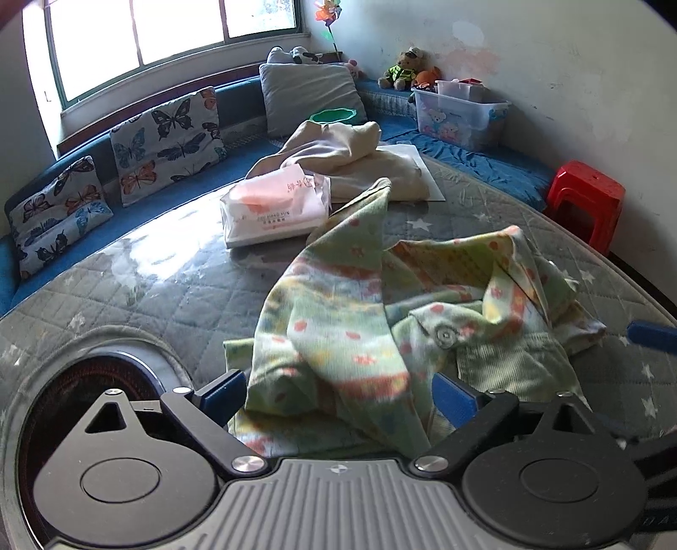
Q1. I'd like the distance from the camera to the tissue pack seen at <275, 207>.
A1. About 330 mm from the camera.

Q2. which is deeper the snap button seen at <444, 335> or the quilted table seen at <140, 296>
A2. The quilted table, I'd say.

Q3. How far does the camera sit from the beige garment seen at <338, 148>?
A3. The beige garment seen at <338, 148> sits about 427 mm away.

